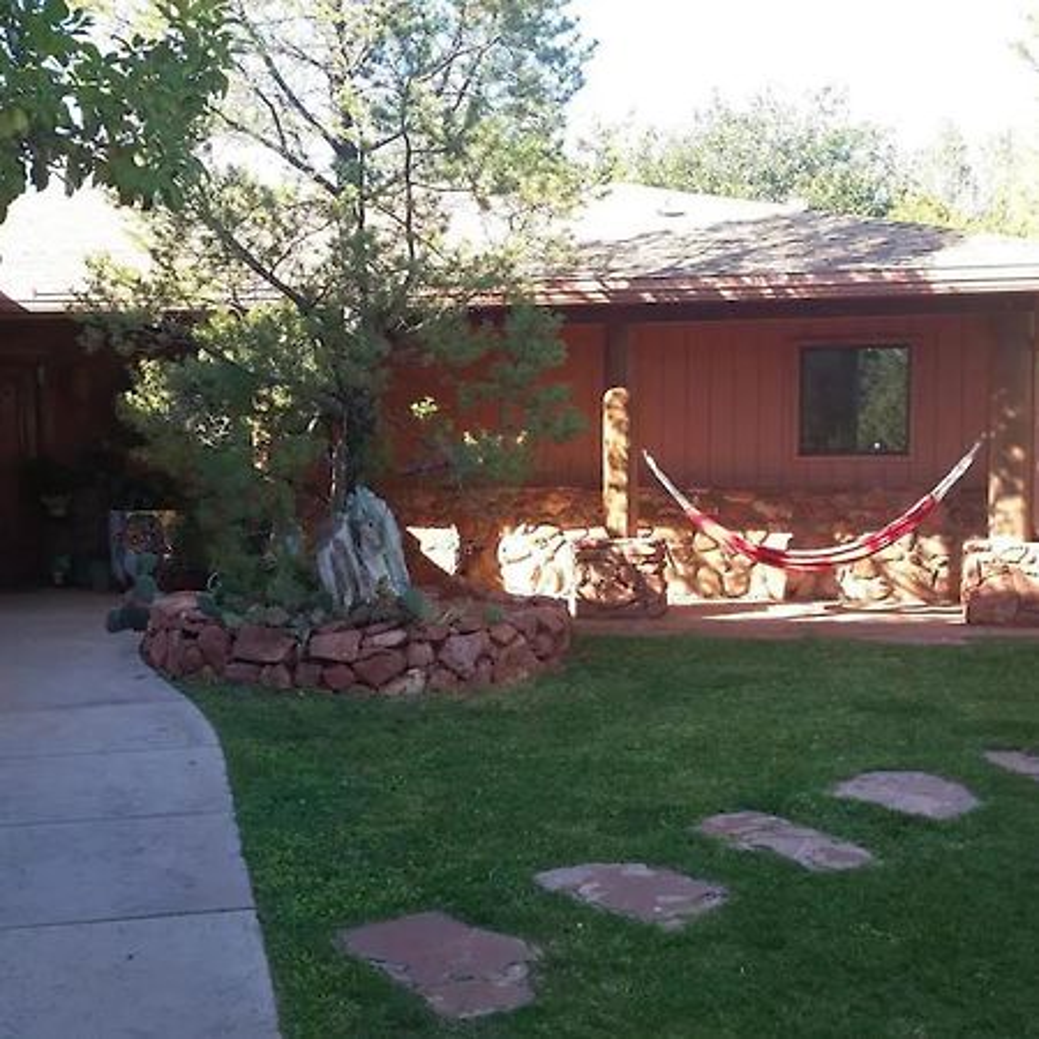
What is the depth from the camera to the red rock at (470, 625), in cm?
671.9
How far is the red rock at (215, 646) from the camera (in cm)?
664.8
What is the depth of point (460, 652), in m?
6.566
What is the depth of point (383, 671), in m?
6.445
